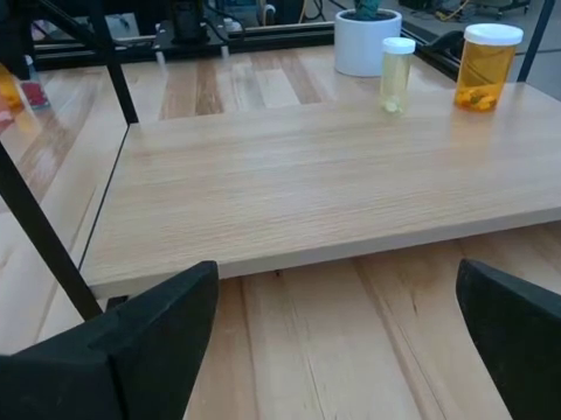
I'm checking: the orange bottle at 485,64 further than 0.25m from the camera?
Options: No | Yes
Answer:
Yes
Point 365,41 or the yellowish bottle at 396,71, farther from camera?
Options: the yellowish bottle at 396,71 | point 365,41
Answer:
point 365,41
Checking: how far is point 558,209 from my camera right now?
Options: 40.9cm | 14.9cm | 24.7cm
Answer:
24.7cm
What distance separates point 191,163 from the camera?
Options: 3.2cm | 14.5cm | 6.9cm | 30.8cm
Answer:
30.8cm
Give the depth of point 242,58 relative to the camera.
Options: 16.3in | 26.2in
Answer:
26.2in
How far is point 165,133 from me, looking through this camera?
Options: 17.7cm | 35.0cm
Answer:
35.0cm
